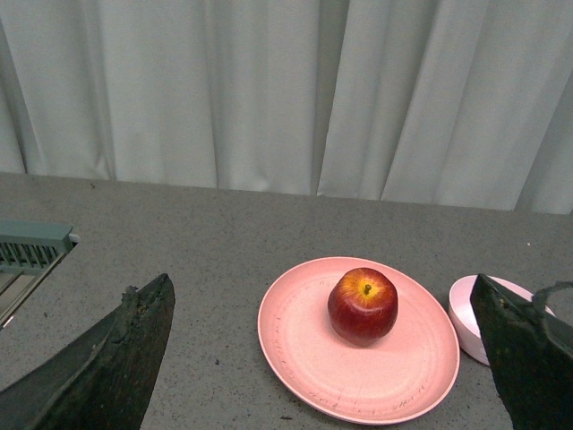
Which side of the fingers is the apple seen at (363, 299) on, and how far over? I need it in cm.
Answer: Just about 7.3 centimeters right.
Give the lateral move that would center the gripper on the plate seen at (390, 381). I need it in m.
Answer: For the plate seen at (390, 381): 0.103 meters right.
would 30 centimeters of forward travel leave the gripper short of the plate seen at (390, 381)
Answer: no
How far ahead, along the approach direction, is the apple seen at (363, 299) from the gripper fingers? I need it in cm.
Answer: 21.2 centimeters more.
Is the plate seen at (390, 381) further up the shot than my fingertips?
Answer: No.
